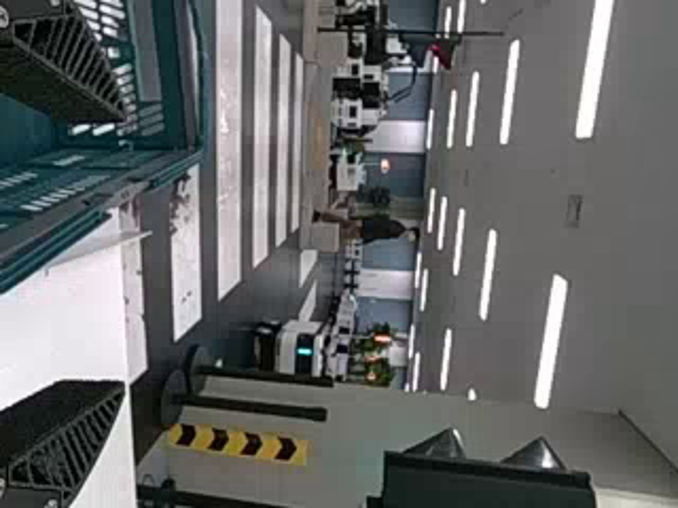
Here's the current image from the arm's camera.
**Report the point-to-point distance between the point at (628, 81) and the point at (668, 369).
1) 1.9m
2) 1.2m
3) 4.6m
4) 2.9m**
1

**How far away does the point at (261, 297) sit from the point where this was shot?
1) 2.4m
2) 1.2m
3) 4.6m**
3

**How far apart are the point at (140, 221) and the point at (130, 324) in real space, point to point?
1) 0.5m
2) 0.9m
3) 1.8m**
1

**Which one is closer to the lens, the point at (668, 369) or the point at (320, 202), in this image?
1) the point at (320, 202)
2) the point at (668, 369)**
2

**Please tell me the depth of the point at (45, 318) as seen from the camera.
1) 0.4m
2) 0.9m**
1

